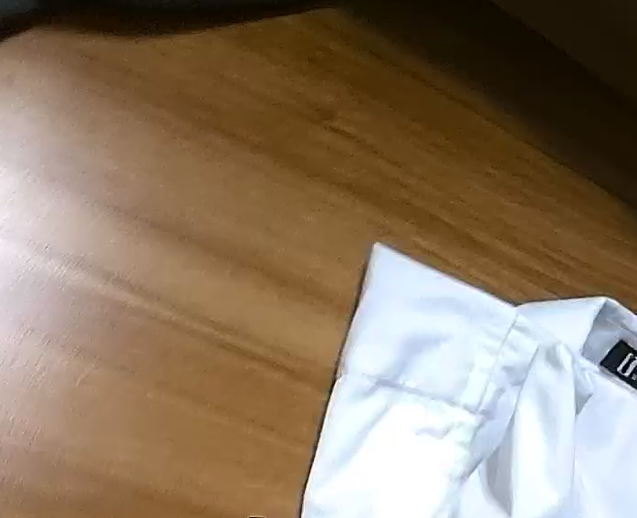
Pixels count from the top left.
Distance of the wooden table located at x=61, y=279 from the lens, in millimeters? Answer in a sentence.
The z-distance from the camera to the wooden table located at x=61, y=279 is 240 mm.

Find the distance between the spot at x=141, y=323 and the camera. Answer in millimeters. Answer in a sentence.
The camera is separated from the spot at x=141, y=323 by 248 mm.

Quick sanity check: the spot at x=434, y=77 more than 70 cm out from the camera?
No

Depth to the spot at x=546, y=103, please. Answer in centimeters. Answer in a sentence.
Measured from the camera, the spot at x=546, y=103 is 42.1 cm away.

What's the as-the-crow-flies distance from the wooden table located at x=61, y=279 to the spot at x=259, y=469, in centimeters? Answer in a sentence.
The Euclidean distance from the wooden table located at x=61, y=279 to the spot at x=259, y=469 measures 10.2 cm.

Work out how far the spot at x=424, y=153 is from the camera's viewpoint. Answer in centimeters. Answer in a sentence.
The camera is separated from the spot at x=424, y=153 by 35.0 cm.

